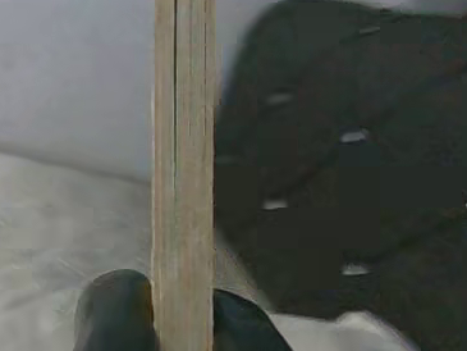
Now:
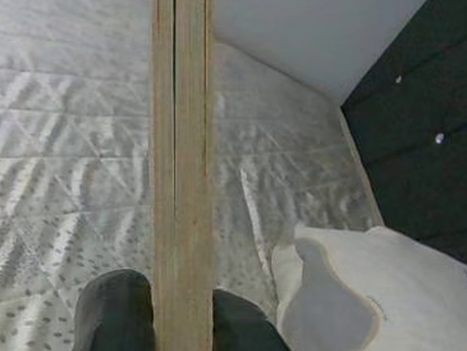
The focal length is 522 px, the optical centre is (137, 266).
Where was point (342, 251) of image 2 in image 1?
out of view
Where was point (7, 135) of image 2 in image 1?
out of view
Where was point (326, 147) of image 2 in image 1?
hidden
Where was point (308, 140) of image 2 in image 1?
hidden
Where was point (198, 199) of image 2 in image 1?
moved
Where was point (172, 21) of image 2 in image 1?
moved
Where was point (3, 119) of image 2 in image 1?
out of view
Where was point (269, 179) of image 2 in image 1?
hidden
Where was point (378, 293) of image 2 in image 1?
out of view
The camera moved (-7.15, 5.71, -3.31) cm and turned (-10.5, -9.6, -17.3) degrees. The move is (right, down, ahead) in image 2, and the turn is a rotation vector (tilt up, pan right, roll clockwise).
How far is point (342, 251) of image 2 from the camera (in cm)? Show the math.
Match in image 1: out of view, so can't triangulate
Depth by eye ≈ 66.1 cm
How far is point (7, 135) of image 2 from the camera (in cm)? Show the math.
Match in image 1: out of view, so can't triangulate
Depth by eye ≈ 67.8 cm
